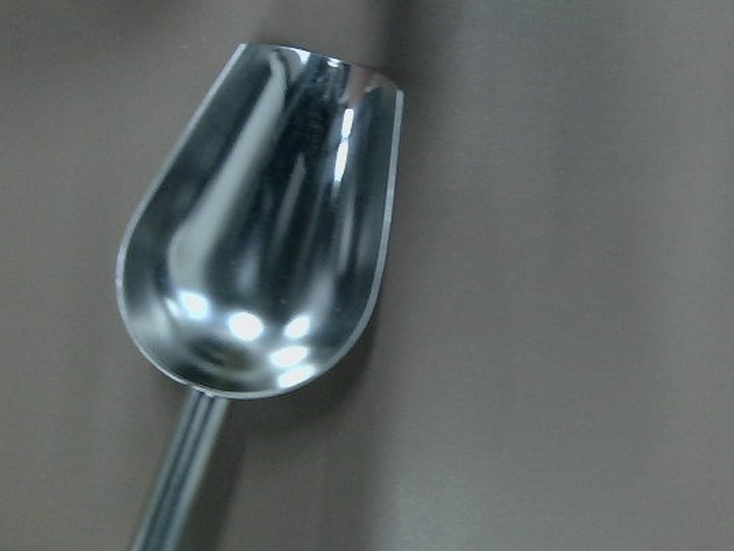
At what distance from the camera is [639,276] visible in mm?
257

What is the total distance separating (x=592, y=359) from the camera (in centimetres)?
26.0

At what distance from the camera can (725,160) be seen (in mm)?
253

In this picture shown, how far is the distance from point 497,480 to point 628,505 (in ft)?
0.178

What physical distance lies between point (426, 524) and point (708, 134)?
199 mm

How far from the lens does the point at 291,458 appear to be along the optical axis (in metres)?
0.273

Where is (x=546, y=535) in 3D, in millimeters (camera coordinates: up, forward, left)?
(-108, 262, -75)

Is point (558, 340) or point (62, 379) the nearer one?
point (558, 340)

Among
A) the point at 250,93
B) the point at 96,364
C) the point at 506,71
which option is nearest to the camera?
the point at 250,93

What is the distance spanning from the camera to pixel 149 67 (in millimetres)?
273

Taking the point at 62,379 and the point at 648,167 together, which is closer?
the point at 648,167

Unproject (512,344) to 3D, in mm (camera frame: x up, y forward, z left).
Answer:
(-29, 263, -61)

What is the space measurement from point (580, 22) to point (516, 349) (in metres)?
0.138

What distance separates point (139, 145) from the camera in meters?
0.275

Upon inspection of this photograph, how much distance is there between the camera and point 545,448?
0.861 feet

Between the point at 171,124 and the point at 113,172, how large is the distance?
1.30 inches

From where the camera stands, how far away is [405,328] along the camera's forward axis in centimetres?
26.6

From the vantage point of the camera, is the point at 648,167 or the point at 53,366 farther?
the point at 53,366

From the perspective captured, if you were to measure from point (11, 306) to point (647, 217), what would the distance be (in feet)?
0.908

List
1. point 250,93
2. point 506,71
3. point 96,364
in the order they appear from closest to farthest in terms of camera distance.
1. point 250,93
2. point 506,71
3. point 96,364

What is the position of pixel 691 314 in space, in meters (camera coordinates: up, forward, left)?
(-0.016, 0.255, -0.132)

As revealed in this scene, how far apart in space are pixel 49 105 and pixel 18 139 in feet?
0.068

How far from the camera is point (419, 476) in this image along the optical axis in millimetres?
267
